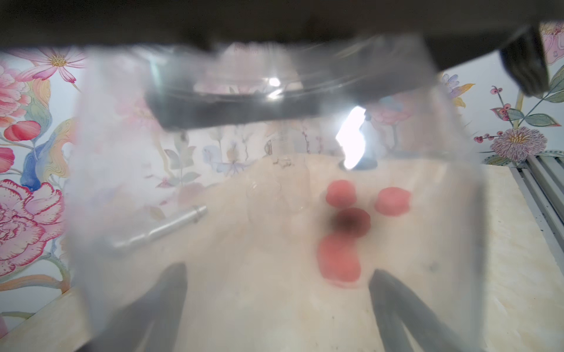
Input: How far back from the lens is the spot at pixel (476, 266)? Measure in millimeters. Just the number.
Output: 298
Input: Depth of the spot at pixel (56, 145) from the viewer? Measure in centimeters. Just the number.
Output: 34.3
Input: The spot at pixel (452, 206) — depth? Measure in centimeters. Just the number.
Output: 39.0
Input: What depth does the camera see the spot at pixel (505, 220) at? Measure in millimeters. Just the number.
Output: 357
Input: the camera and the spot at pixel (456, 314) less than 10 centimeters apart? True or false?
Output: false
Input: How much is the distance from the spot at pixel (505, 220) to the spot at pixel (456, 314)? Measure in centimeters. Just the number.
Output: 22.9
